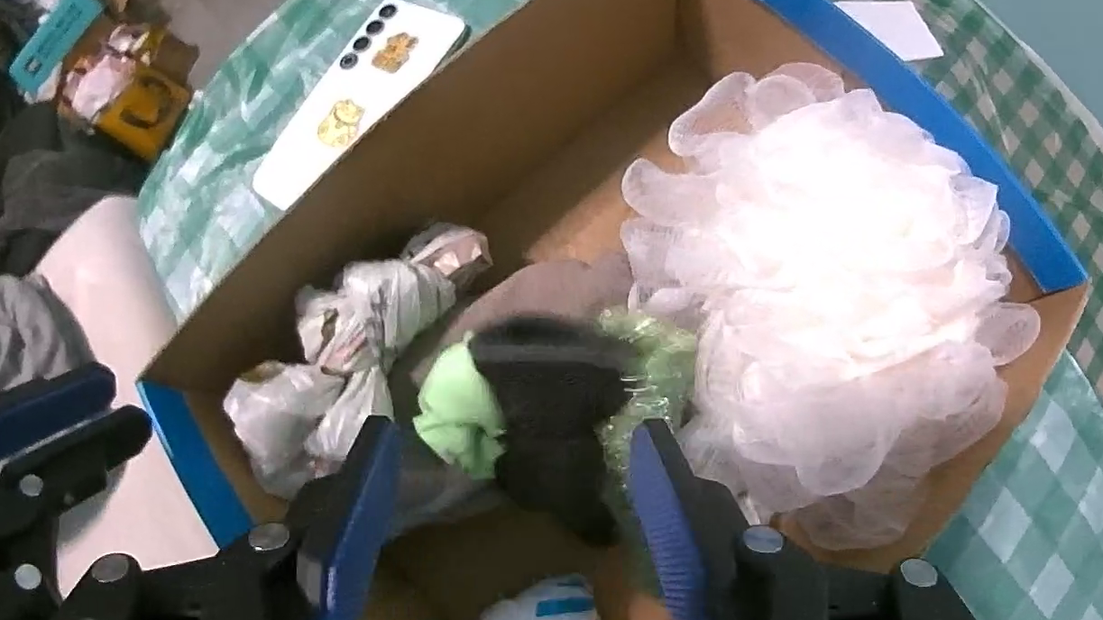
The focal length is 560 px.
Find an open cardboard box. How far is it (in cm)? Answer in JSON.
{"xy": [536, 69], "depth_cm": 22.1}
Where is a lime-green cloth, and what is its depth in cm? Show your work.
Location: (458, 416)
Opposite edges: (432, 366), (488, 479)
Span in pixels = √((488 - 432)² + (479 - 366)²) = 126 px
Real span ≈ 5.2 cm
Depth = focal length × real span / span in pixels = 560 × 5.2 / 126 = 23.1 cm
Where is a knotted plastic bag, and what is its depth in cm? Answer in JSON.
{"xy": [355, 330], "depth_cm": 21.8}
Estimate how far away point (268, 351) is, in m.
0.237
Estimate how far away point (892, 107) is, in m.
0.167
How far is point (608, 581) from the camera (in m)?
0.234
